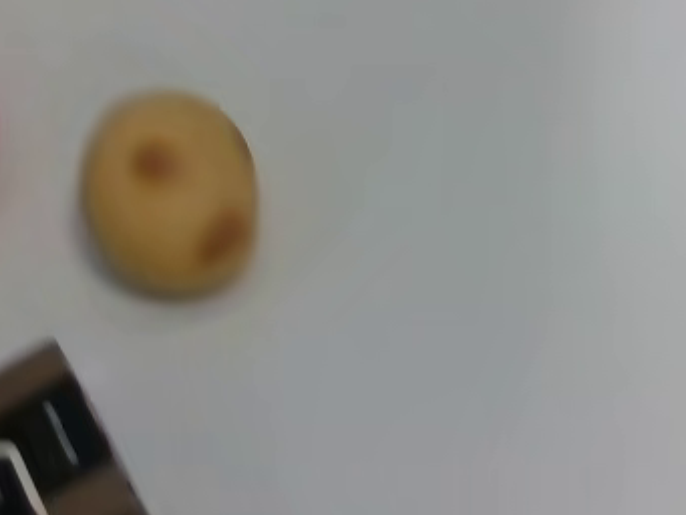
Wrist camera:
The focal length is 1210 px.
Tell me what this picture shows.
A blurry tan, rounded object with brown spots sits on a plain light grey surface, with part of a dark gripper visible at the lower left.
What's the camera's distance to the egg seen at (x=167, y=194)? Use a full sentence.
From the viewpoint of this photo, the egg seen at (x=167, y=194) is 39.1 cm away.
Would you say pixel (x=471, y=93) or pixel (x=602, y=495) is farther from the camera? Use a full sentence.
Of the pair pixel (x=471, y=93) and pixel (x=602, y=495), the one farther out is pixel (x=471, y=93).
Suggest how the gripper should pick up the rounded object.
Grip it gently around its sides
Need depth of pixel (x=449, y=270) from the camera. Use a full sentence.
From the lens, pixel (x=449, y=270) is about 41.7 cm away.
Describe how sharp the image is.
Blurry, low detail
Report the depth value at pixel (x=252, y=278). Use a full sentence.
The scene depth at pixel (x=252, y=278) is 42.3 cm.
